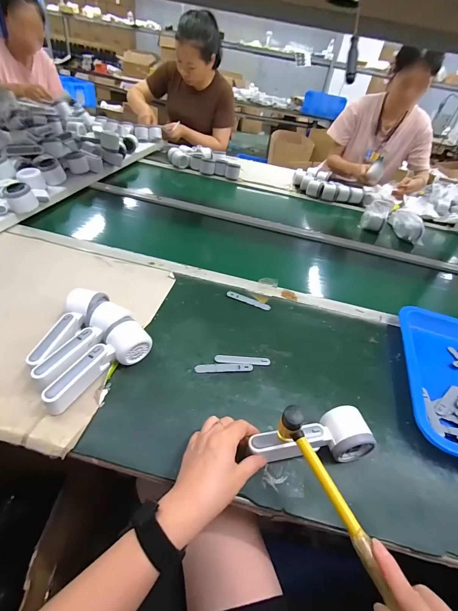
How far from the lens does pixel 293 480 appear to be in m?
0.382

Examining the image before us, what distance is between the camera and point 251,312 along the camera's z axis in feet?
2.002

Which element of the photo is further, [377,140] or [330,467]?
[377,140]

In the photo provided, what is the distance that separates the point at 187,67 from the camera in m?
1.375

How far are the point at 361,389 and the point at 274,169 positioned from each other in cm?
114.1

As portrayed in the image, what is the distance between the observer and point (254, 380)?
49.2cm

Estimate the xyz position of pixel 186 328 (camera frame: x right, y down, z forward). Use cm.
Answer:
(-8.0, 4.3, 56.1)

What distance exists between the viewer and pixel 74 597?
248 millimetres

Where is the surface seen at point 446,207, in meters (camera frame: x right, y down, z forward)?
(0.911, -0.411, 1.253)

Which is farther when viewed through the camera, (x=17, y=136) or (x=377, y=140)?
(x=377, y=140)

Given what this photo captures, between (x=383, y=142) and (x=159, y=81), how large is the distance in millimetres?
1150

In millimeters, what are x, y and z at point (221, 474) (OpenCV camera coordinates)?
(-7, 175, 310)

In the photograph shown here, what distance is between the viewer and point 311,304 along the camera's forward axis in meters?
0.666

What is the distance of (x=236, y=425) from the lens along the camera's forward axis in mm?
358

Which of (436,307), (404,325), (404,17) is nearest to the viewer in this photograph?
(404,325)

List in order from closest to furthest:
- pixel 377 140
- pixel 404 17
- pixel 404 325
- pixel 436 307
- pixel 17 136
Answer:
pixel 404 325 → pixel 17 136 → pixel 404 17 → pixel 377 140 → pixel 436 307

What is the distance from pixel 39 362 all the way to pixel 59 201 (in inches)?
25.08

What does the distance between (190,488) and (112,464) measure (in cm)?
13.0

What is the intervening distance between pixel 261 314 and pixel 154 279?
0.797 ft

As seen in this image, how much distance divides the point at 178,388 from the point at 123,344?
108mm

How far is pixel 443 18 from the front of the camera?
3.235 ft

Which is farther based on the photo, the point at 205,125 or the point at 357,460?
the point at 205,125

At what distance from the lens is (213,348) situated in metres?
0.537
